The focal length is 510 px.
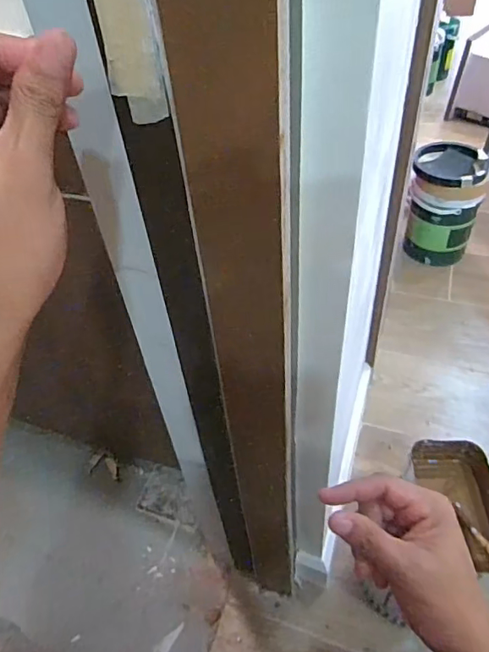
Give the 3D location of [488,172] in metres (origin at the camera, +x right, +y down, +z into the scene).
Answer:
(0.584, -0.374, 1.226)

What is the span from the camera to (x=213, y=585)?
0.95 metres

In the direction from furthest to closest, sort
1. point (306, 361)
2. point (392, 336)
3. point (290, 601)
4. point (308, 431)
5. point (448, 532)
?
point (392, 336)
point (290, 601)
point (308, 431)
point (306, 361)
point (448, 532)

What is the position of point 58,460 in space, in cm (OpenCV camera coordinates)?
(-40.3, 28.5, 110.7)

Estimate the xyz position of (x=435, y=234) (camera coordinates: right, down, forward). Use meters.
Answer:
(0.500, -0.247, 1.353)

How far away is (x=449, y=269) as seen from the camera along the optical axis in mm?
1398

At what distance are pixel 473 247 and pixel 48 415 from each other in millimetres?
1229

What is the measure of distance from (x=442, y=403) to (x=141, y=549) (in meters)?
0.70

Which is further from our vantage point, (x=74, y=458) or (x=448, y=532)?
(x=74, y=458)

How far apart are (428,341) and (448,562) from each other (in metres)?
0.92

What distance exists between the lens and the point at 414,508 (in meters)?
0.40

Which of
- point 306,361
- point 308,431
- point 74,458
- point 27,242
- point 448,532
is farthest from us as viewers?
point 74,458

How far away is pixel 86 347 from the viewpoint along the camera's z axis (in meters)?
1.12

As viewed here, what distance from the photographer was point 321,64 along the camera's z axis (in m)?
0.27

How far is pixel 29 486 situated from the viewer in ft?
3.55

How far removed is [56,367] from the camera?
1113mm

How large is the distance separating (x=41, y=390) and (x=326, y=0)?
103.8cm

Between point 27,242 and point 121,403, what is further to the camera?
point 121,403

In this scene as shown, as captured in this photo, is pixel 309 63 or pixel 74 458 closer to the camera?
pixel 309 63

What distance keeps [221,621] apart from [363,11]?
3.117 ft

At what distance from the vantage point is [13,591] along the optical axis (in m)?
1.00

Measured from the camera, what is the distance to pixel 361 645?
849mm

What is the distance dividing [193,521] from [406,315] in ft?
2.31
